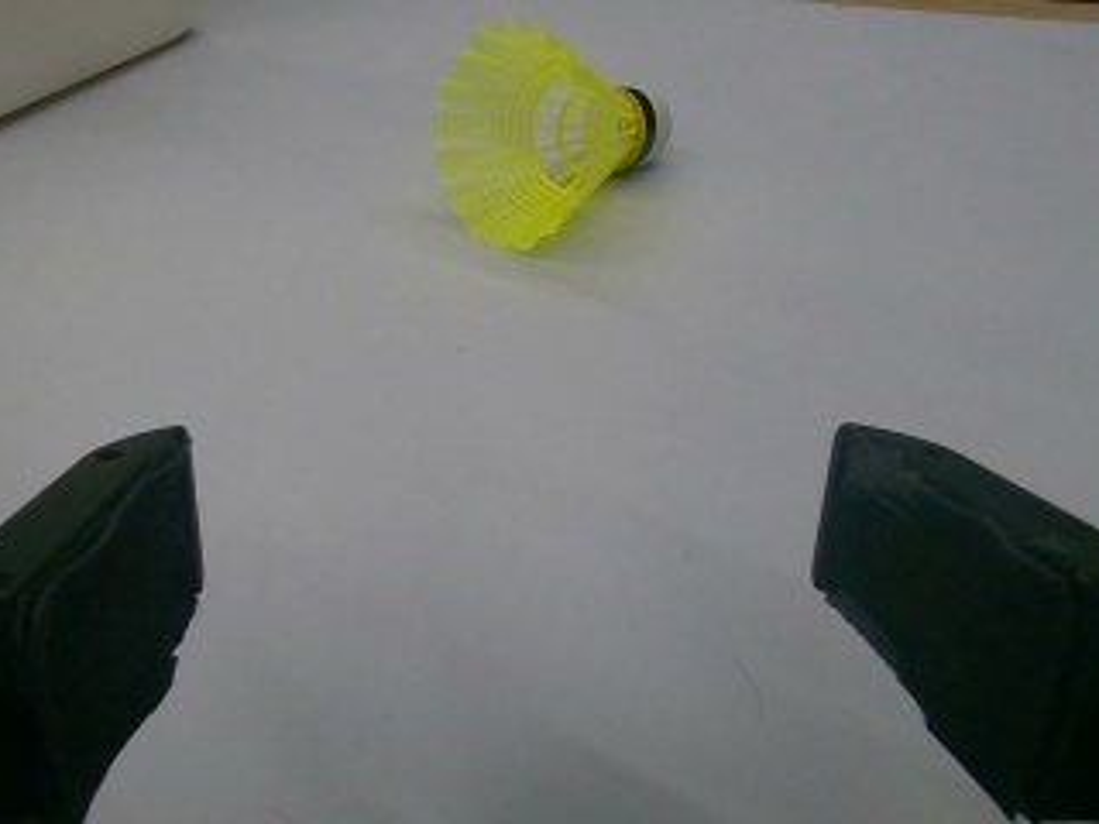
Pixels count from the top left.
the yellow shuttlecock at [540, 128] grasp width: 6.0 centimetres.
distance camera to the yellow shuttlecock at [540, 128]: 25.6 centimetres.
